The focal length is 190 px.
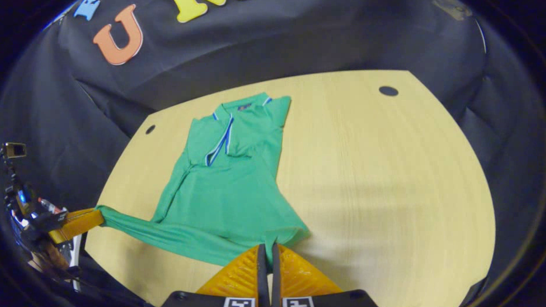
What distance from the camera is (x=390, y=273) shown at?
0.536ft

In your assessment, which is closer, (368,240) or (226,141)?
(368,240)

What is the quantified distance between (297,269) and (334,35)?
23.36 inches

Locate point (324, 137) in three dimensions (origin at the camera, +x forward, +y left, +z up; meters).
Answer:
(0.359, -0.101, 0.036)

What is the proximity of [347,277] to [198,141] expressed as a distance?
18.03 inches

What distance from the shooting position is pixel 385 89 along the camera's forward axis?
41.1 centimetres

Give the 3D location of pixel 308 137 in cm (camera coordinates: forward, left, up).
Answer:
(37.2, -7.2, 3.8)

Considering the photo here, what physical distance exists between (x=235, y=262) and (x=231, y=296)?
0.127 ft

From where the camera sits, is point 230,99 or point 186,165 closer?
point 186,165

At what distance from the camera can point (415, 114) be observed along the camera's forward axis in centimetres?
32.7

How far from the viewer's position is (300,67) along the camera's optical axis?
53.9 cm

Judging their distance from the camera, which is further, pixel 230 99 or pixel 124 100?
pixel 124 100

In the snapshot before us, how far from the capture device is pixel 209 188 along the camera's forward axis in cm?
34.9

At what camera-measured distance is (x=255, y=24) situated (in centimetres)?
41.6

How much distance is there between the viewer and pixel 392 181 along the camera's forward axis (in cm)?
25.4

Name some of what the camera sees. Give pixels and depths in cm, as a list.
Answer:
- table (388, 184): 25.3 cm
- shirt (225, 184): 34.8 cm

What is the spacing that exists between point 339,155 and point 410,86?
36.5 cm

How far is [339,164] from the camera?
1.013 feet
